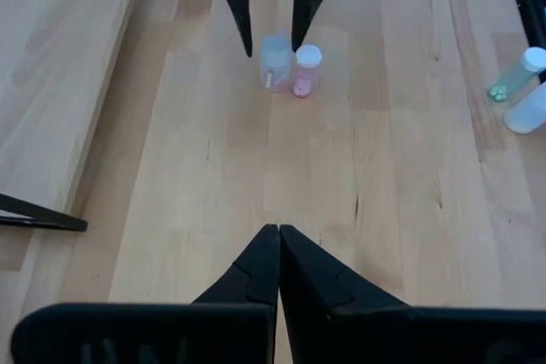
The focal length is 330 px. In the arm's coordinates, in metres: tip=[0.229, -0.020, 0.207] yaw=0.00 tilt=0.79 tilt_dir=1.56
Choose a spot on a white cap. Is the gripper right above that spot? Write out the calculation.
White cap: at (536, 60)
Where the gripper would land: (259, 304)
Gap right in the image ≈ 0.290 m
Gap up in the image ≈ 0.231 m
Image right, in the arm's axes = (cos(yaw), sin(yaw)) = (cos(0.00), sin(0.00)) = (1.000, 0.000)
Image up, in the arm's axes = (-sin(yaw), cos(yaw)) = (0.000, 1.000)
Move = gap right · image right + gap up · image up = 0.290 · (1.000, 0.000) + 0.231 · (0.000, 1.000) = (0.290, 0.231) m
Goal = tip + move = (0.229, -0.020) + (0.290, 0.231) = (0.519, 0.211) m
Length of the move = √(0.290² + 0.231²) = 0.371 m
Lined up (within 0.02 m)? 0.371 ≥ 0.02, so no
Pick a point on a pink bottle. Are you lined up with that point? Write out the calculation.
Pink bottle: at (309, 55)
Where the gripper would land: (259, 304)
Gap right in the image ≈ 0.054 m
Gap up in the image ≈ 0.239 m
Image right, in the arm's axes = (cos(yaw), sin(yaw)) = (cos(0.00), sin(0.00)) = (1.000, 0.000)
Image up, in the arm's axes = (-sin(yaw), cos(yaw)) = (0.000, 1.000)
Move = gap right · image right + gap up · image up = 0.054 · (1.000, 0.000) + 0.239 · (0.000, 1.000) = (0.054, 0.239) m
Goal = tip + move = (0.229, -0.020) + (0.054, 0.239) = (0.283, 0.219) m
Length of the move = √(0.054² + 0.239²) = 0.245 m
Lined up (within 0.02 m)? 0.245 ≥ 0.02, so no
